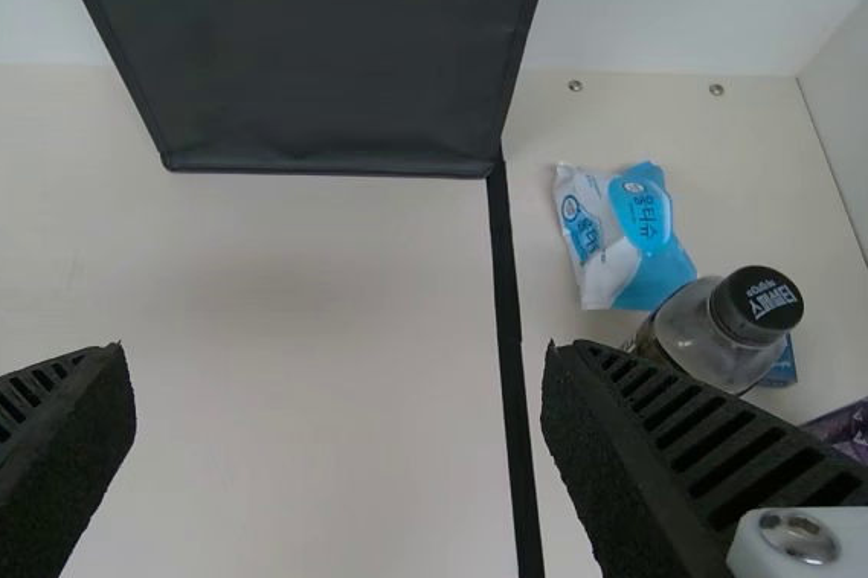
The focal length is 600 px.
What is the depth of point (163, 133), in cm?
50.4
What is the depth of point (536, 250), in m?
0.51
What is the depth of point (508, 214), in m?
0.52
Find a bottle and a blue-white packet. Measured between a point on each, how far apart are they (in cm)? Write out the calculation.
Bottle: at (720, 330), depth: about 31.8 cm
Blue-white packet: at (629, 256), depth: about 44.0 cm
Gap in the image plane: about 5.2 cm
Depth gap = 44.0 - 31.8 = 12.2 cm
Straight-line distance = sqrt(gap in the image plane^2 + depth gap^2) = sqrt(5.2^2 + 12.2^2) = 13.3 cm
